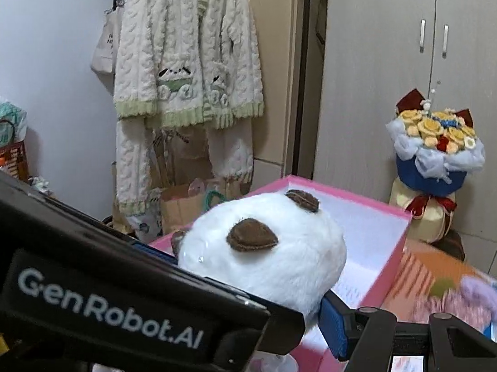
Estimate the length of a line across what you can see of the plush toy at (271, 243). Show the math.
True size ≈ 5.8 cm
Edge pixels: (207, 212), (339, 276)
Size in pixels = √((339 − 207)² + (276 − 212)²) = 147 px
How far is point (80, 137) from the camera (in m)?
1.42
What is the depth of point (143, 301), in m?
0.06
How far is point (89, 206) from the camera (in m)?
1.58
